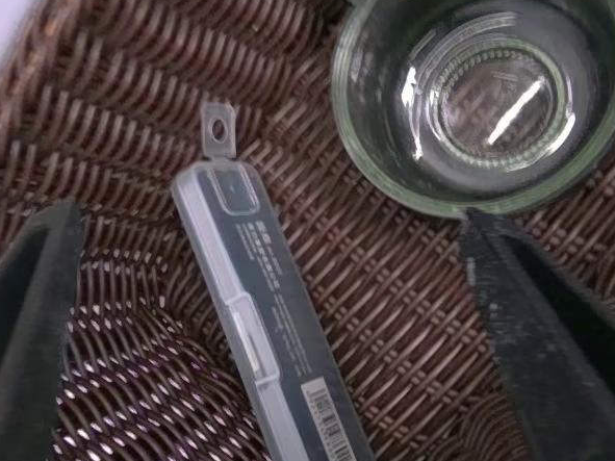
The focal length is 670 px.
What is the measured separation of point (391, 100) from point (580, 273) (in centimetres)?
8.0

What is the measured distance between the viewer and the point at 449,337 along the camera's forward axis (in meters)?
0.236

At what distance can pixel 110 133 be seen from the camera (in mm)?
223

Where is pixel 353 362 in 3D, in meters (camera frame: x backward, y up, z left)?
(-0.249, -0.048, -0.016)

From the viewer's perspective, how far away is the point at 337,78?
8.17 inches

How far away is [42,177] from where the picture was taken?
216 millimetres

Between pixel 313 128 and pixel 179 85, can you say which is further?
pixel 313 128

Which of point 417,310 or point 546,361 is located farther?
point 417,310

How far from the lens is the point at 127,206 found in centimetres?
24.8

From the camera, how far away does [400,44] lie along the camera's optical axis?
213 mm

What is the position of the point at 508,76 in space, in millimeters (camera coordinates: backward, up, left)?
(-212, 46, -60)

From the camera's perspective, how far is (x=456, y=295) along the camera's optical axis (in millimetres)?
236

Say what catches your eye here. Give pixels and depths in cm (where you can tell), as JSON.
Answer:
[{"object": "slim translucent plastic case", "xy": [272, 327], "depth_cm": 22.4}, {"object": "glass cup", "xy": [485, 66]}, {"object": "basket floor", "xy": [421, 302], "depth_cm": 24.0}]

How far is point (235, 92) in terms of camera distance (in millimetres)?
247

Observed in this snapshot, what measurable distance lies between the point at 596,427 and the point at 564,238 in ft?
0.486

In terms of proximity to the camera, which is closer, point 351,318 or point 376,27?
point 376,27

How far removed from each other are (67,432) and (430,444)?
123 millimetres

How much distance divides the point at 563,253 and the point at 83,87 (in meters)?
0.162
